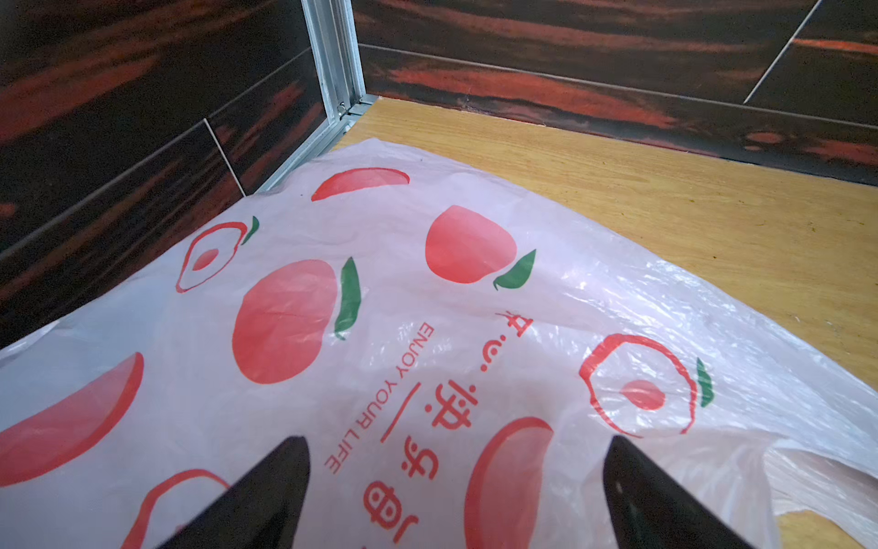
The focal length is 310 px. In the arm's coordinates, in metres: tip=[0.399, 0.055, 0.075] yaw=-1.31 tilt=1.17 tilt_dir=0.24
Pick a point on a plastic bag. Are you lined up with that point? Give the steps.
Plastic bag: pixel (398, 311)
Where the gripper would land, going straight down: (446, 476)
Offset right in the picture ≈ -0.024 m
Offset up in the picture ≈ 0.061 m
Picture right, in the arm's axes = (cos(yaw), sin(yaw)) = (cos(-1.31), sin(-1.31)) = (0.258, -0.966)
Picture up, in the arm's axes = (-sin(yaw), cos(yaw)) = (0.966, 0.258)
Move = offset right × picture right + offset up × picture up = -0.024 × (0.258, -0.966) + 0.061 × (0.966, 0.258) = (0.053, 0.039) m
Goal = tip + move = (0.399, 0.055) + (0.053, 0.039) = (0.452, 0.094) m
Distance to move = √(0.053² + 0.039²) = 0.066 m
Lined up (within 0.02 m)? 0.066 ≥ 0.02, so no
